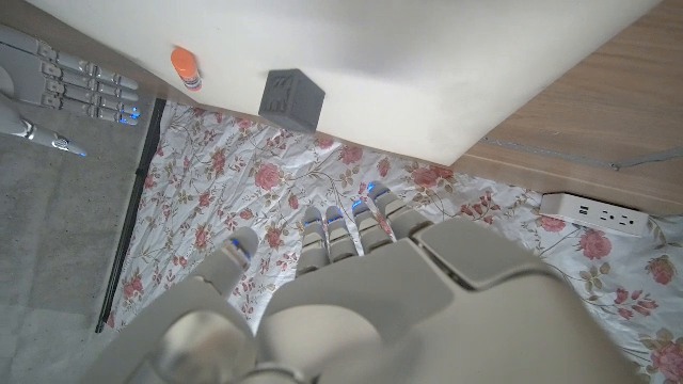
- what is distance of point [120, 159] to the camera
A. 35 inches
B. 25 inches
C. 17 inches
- A
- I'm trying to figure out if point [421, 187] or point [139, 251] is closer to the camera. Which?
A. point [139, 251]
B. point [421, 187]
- B
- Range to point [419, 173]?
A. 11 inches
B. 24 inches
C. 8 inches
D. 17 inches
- B
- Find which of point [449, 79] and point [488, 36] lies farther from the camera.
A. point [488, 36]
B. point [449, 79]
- B
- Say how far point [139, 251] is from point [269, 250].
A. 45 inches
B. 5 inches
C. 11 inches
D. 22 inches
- D
